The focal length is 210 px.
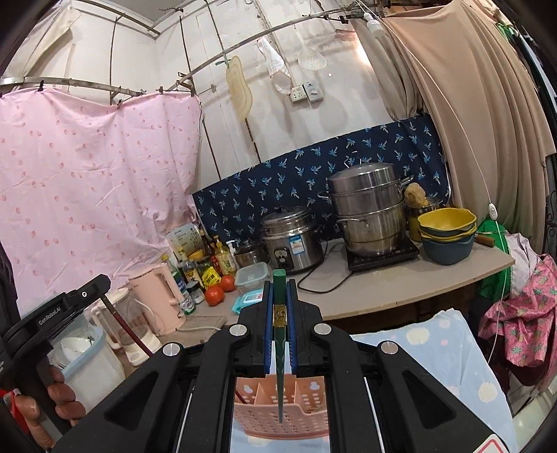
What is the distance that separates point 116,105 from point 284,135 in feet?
3.19

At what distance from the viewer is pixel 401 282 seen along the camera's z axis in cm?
60.3

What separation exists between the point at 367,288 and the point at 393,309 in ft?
0.41

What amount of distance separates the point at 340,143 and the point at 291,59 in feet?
2.07

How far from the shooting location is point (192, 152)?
1179mm

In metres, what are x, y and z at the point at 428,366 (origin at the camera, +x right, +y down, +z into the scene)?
(0.308, 0.275, 0.305)

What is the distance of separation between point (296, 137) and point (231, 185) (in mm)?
451

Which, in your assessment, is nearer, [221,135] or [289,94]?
[289,94]

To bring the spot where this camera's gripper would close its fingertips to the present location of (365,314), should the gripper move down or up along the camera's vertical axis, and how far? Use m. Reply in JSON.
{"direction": "down", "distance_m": 0.192}

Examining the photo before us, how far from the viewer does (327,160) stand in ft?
3.29

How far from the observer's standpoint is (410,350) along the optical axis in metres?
0.37

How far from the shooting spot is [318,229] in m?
1.16

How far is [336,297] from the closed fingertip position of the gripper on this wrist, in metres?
0.58

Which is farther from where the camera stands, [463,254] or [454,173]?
[454,173]

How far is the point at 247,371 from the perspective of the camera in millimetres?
64

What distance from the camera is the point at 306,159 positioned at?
102.9 centimetres

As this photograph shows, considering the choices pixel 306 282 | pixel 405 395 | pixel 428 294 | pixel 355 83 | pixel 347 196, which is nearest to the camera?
pixel 405 395

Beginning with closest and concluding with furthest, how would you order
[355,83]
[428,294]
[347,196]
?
[428,294]
[347,196]
[355,83]

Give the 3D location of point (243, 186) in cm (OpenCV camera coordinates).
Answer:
(-19.9, -25.9, 115.8)

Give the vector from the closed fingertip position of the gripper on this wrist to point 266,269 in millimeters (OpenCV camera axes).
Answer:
(-60, 114, 775)

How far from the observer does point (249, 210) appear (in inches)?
47.51

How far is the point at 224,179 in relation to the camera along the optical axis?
117.2 cm

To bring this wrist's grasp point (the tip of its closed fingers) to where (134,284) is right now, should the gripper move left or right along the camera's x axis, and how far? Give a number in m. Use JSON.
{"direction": "left", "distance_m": 0.498}

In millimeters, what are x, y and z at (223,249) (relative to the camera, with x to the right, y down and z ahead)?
(-298, 82, 1107)

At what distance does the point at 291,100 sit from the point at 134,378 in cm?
129.5

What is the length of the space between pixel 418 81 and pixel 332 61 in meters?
0.52

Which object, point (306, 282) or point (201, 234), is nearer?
point (306, 282)
